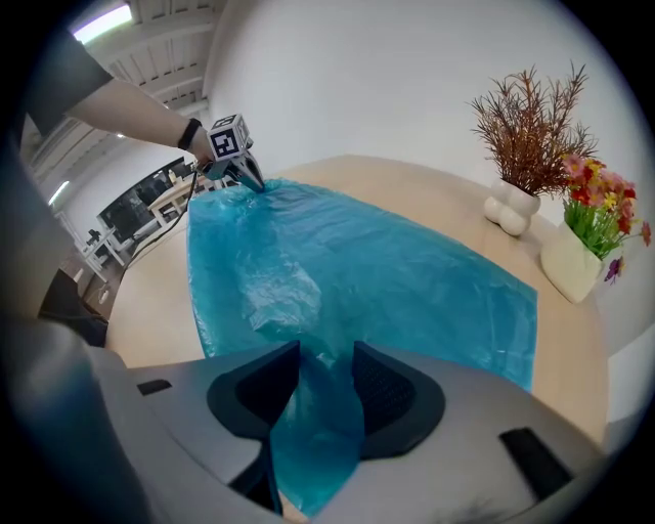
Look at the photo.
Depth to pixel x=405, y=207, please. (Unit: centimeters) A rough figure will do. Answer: 25 centimeters
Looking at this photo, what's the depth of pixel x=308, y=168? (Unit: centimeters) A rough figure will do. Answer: 55 centimeters
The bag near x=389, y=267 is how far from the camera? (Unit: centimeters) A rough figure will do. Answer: 14 centimeters
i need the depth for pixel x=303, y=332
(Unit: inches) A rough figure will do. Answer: 5 inches
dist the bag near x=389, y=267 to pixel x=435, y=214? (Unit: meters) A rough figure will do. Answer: 0.19 meters
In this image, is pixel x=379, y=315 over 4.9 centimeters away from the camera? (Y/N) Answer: Y
